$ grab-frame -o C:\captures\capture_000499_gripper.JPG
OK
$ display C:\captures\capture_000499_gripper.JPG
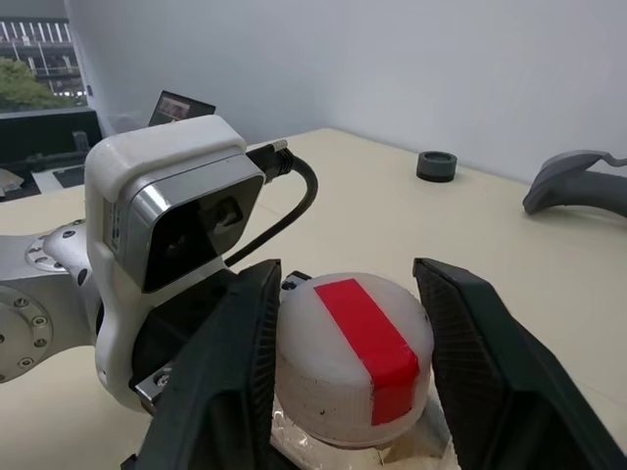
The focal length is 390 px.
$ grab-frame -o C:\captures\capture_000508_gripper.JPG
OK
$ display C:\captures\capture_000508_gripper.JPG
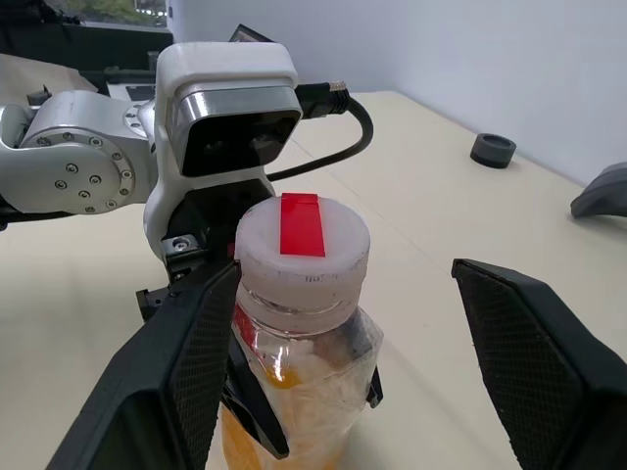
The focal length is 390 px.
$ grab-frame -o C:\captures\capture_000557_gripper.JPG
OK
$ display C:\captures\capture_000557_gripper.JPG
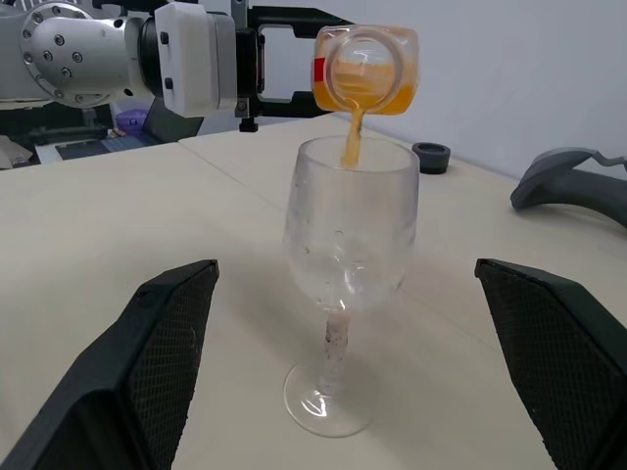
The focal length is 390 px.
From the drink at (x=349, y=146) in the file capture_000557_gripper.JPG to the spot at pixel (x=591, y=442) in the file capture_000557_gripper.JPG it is 0.159 m.
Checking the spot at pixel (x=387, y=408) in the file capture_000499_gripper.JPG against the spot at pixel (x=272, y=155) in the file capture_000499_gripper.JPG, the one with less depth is the spot at pixel (x=387, y=408) in the file capture_000499_gripper.JPG.
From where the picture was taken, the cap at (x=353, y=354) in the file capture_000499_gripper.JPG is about 0.080 m away.
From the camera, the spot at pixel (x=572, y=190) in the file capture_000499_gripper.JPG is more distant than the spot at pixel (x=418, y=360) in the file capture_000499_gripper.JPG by 0.383 m.
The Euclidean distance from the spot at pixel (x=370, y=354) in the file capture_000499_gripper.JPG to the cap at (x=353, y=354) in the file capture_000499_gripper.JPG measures 0.004 m.
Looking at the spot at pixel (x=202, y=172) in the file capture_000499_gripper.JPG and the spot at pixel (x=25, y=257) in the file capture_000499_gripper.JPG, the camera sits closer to the spot at pixel (x=202, y=172) in the file capture_000499_gripper.JPG.
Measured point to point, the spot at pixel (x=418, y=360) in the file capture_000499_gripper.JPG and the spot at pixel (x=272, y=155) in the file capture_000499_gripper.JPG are 0.087 m apart.
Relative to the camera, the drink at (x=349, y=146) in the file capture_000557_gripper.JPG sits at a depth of 0.198 m.
